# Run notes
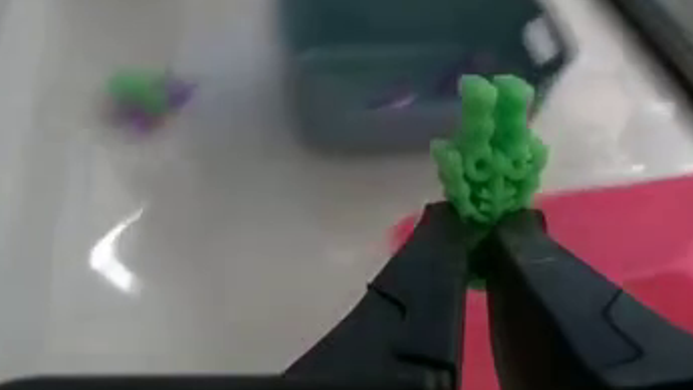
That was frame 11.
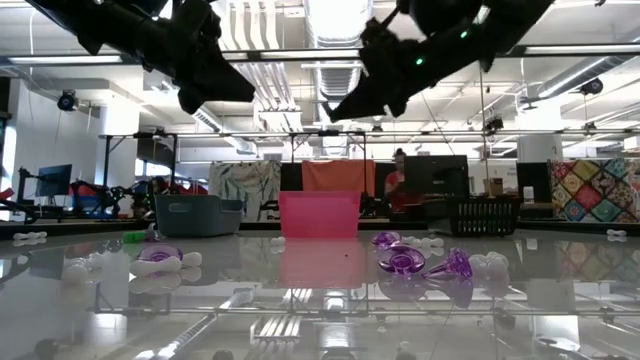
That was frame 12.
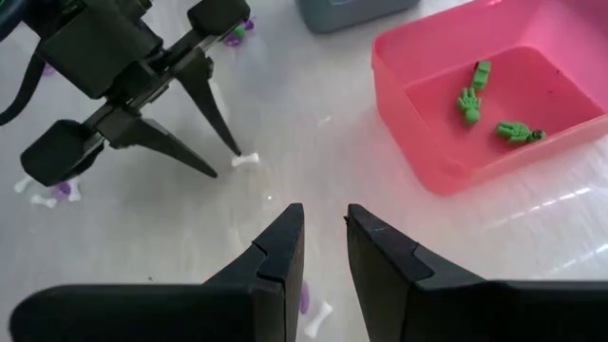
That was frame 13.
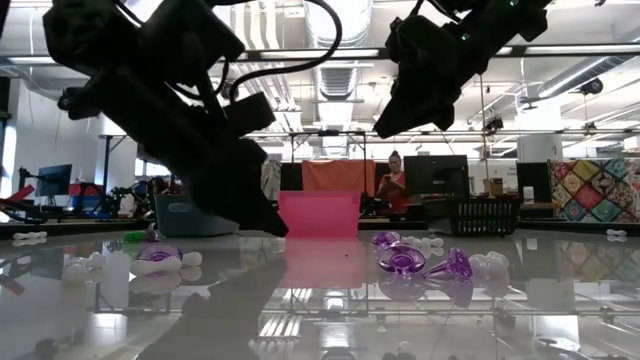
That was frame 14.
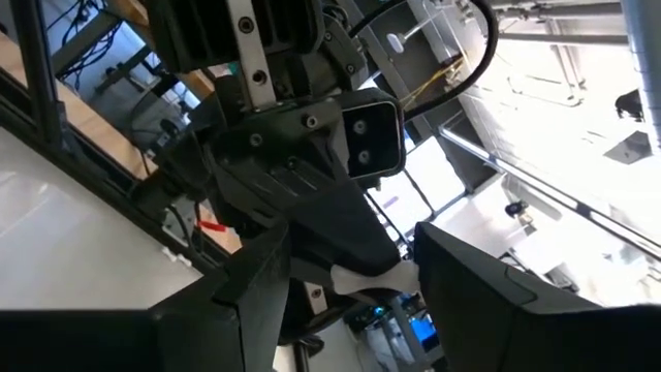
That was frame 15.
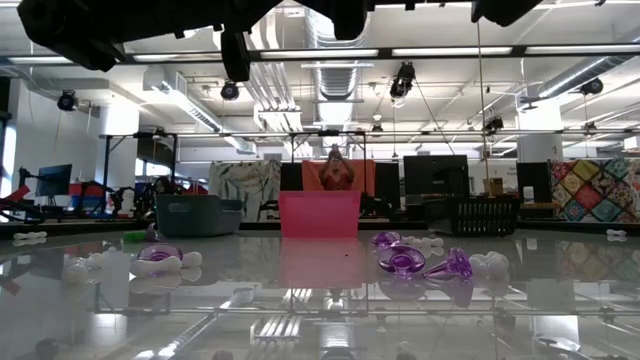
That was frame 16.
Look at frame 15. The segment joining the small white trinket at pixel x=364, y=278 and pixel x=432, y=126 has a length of 484.1 centimeters.
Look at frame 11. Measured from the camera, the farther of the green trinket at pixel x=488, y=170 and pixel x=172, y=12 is pixel x=172, y=12.
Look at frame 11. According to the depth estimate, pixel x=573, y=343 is 6.4 centimeters from the camera.
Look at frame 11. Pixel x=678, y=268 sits 31.3 centimeters from the camera.
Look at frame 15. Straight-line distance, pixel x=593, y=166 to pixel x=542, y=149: 63.6 centimeters.
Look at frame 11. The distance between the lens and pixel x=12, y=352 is 27.5 centimeters.
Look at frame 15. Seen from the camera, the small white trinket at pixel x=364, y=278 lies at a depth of 9.8 centimeters.
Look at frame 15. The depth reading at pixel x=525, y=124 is 387.5 centimeters.
